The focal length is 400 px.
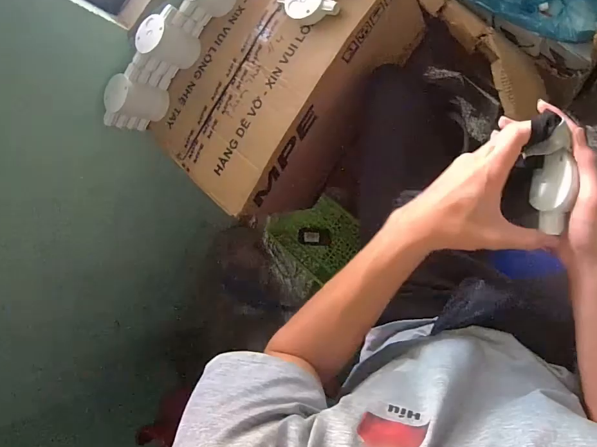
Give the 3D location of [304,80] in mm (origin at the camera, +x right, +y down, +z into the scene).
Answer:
(2, -211, 570)

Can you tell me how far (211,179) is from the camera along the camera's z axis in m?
0.652

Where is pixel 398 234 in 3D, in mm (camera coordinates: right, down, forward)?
(97, 11, 377)

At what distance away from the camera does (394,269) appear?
1.255 ft

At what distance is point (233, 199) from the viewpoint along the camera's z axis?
2.081 feet

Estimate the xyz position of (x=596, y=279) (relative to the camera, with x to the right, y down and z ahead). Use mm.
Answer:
(275, 63, 296)

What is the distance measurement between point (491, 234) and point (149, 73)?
593 mm

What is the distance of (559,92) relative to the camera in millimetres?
804

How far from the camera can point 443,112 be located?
39.36 inches

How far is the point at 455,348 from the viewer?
353 mm

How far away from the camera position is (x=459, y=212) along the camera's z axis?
1.128ft

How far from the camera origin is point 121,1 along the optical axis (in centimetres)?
58.9

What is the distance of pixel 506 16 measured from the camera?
0.651 metres
